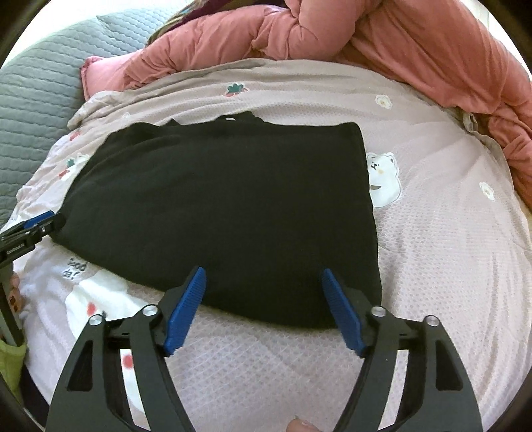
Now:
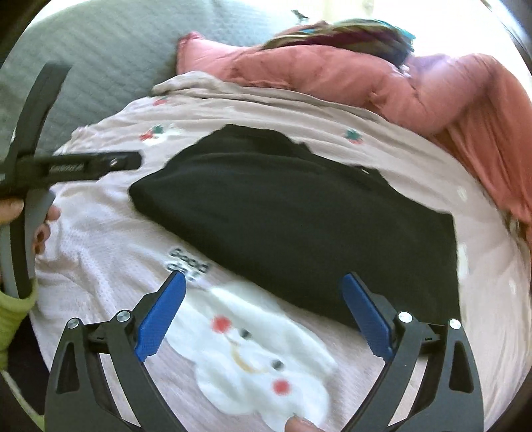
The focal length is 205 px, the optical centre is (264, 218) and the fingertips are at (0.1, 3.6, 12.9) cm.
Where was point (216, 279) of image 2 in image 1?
[88, 273]
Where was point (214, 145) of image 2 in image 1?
[98, 158]
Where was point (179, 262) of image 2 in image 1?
[69, 268]
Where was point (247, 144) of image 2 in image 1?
[120, 145]
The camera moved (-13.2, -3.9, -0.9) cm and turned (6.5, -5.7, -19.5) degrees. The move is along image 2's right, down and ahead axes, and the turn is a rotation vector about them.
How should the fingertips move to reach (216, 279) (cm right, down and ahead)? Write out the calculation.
In image 1: (88, 273)
Lens distortion: too large to triangulate
Estimated depth ≈ 16.6 cm
Right of the camera ≈ -4.1 cm
Down from the camera ≈ 5.2 cm
From the fingertips = (right, down, depth) − fingertips = (-4.1, 5.2, 16.6) − (0.1, 3.6, 12.9) = (-4.2, 1.6, 3.7) cm
Between the fingers? no
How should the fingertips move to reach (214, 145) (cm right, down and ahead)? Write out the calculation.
In image 1: (98, 158)
Lens distortion: too large to triangulate
Estimated depth ≈ 28.7 cm
Right of the camera ≈ -7.4 cm
Down from the camera ≈ -11.0 cm
From the fingertips = (right, down, depth) − fingertips = (-7.4, -11.0, 28.7) − (0.1, 3.6, 12.9) = (-7.5, -14.6, 15.8) cm
Between the fingers? no
